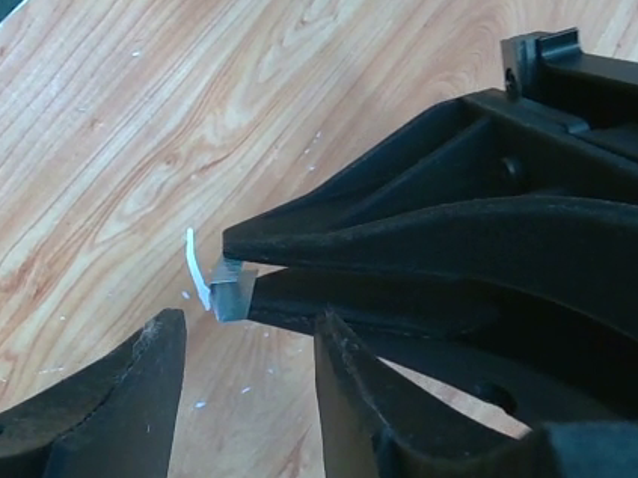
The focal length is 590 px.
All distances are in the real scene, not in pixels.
As the crow flies, the spot at pixel (367, 318) to the spot at pixel (341, 12) is 174 mm.
The picture puts the spot at pixel (273, 85) at a depth of 251 mm.
When the spot at pixel (243, 128) and the spot at pixel (367, 318) are compared by camera distance, the farther is the spot at pixel (243, 128).
Depth comparison of the spot at pixel (341, 12) and the spot at pixel (74, 58): the farther is the spot at pixel (341, 12).
Seen from the camera, the spot at pixel (496, 17) lies at a depth of 330 mm.
Straight-line distance, the spot at pixel (243, 128) to the spot at pixel (273, 85): 24 mm.
A string stretched from the spot at pixel (496, 17) to the spot at pixel (539, 95) would measure 201 mm.
